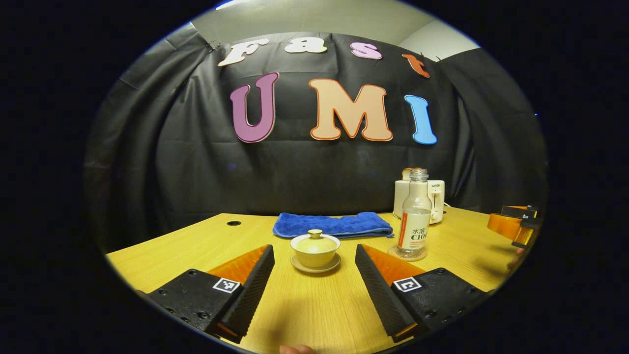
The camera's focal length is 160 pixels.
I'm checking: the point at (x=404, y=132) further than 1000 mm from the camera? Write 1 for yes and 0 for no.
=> 0
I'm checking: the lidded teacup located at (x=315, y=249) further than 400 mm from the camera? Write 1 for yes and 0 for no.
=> 0
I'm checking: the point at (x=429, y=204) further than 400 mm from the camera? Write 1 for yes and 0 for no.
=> 0
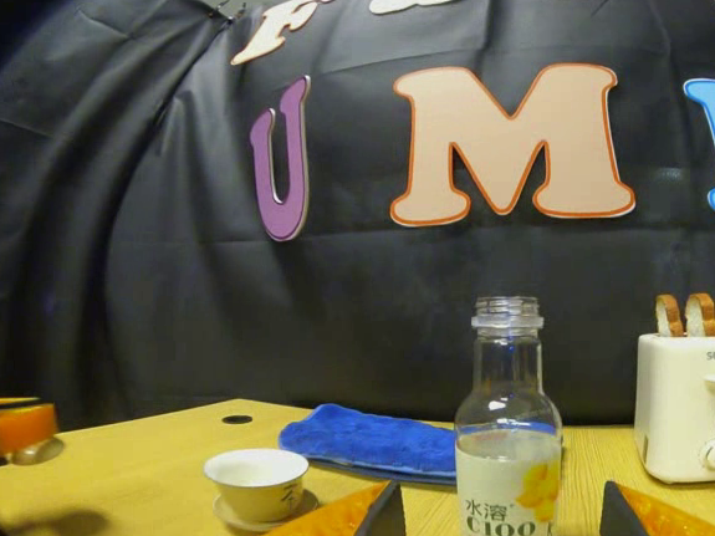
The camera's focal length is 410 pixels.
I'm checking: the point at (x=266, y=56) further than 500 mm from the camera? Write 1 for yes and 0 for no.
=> 1
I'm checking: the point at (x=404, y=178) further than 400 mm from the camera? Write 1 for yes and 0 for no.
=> 1
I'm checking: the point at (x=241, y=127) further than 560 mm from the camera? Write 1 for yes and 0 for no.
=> 1
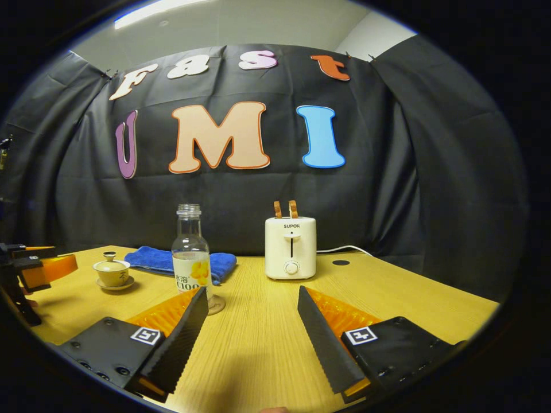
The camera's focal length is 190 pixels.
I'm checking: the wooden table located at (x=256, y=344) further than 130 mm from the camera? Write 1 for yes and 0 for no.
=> 1
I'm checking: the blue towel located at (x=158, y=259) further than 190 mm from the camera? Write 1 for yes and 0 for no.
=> 1
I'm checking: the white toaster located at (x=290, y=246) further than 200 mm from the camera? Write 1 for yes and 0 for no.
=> 1
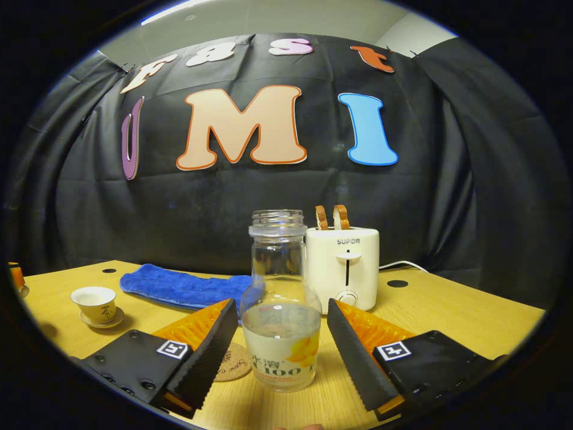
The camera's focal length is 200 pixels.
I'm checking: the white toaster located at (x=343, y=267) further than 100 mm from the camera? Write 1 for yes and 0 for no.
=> 1
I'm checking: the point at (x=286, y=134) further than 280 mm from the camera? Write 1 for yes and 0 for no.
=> 1
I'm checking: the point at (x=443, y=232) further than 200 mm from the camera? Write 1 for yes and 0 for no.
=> 1
